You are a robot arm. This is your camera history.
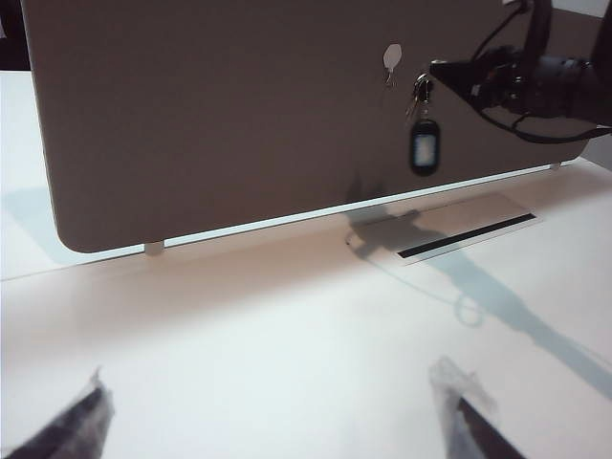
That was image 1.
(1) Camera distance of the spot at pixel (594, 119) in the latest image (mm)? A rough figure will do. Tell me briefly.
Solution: About 405 mm.
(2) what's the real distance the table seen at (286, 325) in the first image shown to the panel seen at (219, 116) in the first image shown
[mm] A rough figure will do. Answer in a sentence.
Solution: It comes to 244 mm.
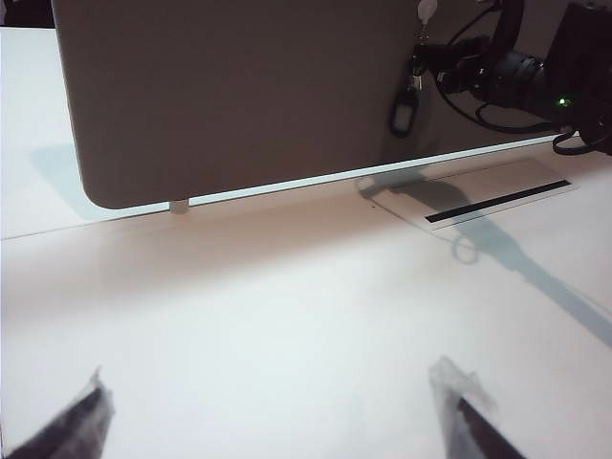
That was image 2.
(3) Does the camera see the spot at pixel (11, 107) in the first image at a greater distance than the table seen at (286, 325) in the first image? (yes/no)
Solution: yes
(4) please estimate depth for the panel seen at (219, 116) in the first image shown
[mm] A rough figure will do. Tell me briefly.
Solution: 480 mm or so.
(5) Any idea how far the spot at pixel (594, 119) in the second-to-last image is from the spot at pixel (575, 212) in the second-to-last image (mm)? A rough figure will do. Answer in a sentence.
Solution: They're about 561 mm apart.
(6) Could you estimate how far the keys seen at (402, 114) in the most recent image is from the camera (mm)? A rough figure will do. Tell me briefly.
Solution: Maybe 629 mm.
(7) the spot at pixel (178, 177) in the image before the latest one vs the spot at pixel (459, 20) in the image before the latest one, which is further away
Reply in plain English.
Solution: the spot at pixel (459, 20) in the image before the latest one
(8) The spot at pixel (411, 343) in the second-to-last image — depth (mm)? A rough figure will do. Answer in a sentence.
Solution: The depth is 498 mm.
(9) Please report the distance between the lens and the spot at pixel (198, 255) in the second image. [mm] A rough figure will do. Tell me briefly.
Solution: Maybe 487 mm.
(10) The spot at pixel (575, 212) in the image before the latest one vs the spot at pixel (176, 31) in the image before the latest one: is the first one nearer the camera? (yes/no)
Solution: no
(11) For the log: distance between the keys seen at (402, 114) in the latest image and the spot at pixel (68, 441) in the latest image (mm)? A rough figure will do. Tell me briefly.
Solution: About 612 mm.
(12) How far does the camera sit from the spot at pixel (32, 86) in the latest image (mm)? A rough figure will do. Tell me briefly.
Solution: Close to 728 mm.
